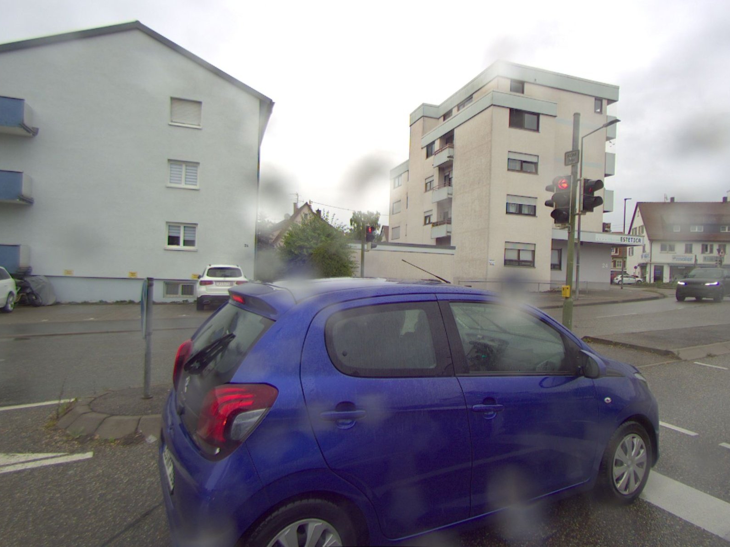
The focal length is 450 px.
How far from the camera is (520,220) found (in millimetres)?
29834

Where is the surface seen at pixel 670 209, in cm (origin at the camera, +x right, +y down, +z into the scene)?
(4783, -956, 6904)

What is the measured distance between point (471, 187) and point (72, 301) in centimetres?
2382

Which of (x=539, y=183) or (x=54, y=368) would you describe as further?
(x=539, y=183)

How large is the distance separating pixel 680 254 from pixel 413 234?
1969 inches

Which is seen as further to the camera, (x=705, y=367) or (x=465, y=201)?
(x=465, y=201)

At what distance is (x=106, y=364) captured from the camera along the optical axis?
750 inches

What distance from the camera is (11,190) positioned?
1707 cm

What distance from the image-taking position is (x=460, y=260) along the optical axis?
105 feet

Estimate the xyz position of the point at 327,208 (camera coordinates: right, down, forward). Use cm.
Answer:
(-158, -263, 1906)

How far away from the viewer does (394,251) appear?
65.7 ft

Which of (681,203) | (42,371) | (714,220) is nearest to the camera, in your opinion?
(42,371)

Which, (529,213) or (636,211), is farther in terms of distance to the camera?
(636,211)

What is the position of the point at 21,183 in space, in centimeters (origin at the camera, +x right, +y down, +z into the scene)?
(-1324, -337, 1774)

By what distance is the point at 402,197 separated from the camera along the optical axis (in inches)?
1891

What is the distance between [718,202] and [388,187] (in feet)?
180

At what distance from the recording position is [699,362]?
7447 mm

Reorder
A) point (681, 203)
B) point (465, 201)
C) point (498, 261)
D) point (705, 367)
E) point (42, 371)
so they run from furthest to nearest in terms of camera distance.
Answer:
1. point (681, 203)
2. point (465, 201)
3. point (498, 261)
4. point (42, 371)
5. point (705, 367)

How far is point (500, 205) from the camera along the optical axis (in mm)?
29343

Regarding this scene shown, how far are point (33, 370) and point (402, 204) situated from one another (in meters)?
36.1

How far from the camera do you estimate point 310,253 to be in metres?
17.0

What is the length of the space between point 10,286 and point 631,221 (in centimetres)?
8115

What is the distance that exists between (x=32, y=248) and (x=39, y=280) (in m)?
1.55
